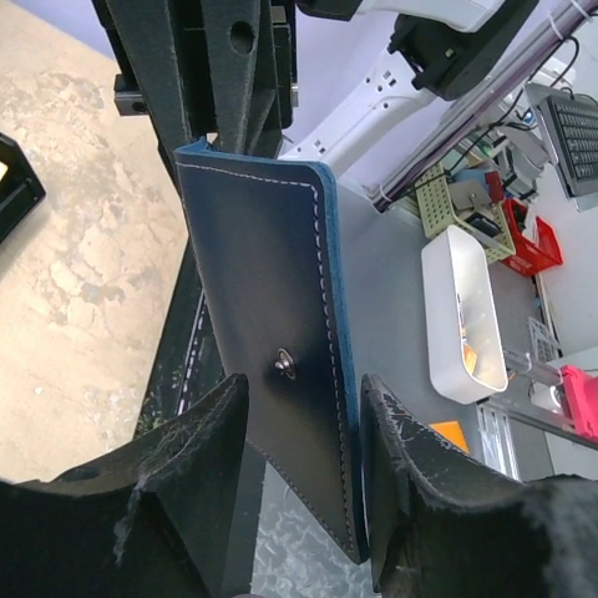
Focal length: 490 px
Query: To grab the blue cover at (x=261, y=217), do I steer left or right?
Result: Left.
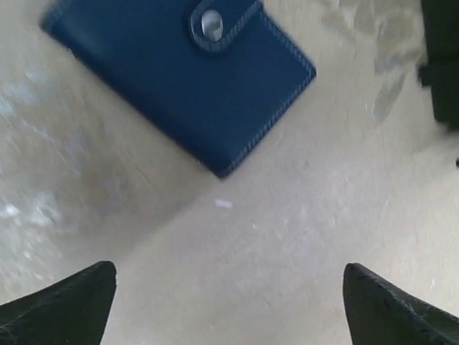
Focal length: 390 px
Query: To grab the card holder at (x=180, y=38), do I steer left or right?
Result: Left.
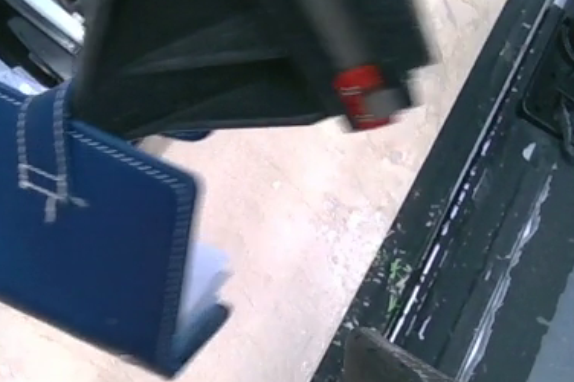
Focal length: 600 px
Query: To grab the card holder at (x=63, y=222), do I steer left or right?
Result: Left.
